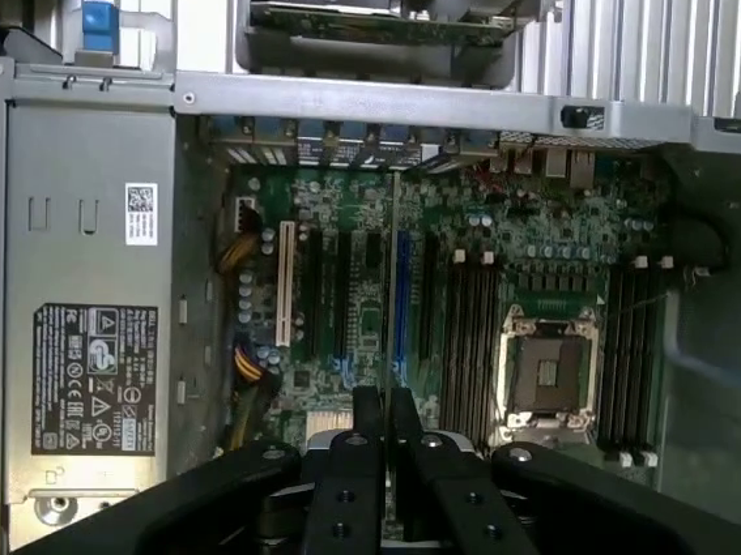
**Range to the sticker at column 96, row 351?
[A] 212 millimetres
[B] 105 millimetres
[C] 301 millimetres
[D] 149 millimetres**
A

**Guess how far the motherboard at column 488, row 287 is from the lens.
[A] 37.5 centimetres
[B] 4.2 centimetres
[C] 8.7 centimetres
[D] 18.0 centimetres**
A

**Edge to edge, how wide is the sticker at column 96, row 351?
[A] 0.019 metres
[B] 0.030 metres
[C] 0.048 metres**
C

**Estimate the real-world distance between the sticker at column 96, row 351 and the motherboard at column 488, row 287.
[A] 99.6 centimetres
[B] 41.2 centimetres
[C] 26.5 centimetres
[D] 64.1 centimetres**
C

